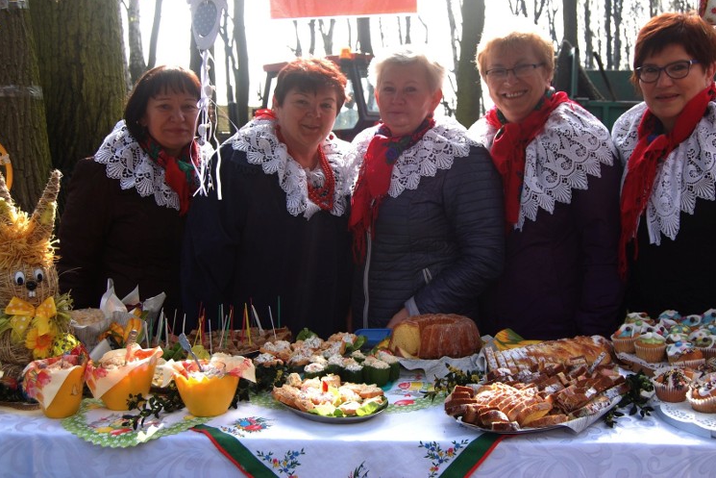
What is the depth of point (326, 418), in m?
1.84
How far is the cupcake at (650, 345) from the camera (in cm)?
214.6
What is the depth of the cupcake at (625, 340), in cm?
220.5
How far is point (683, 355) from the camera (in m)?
2.11
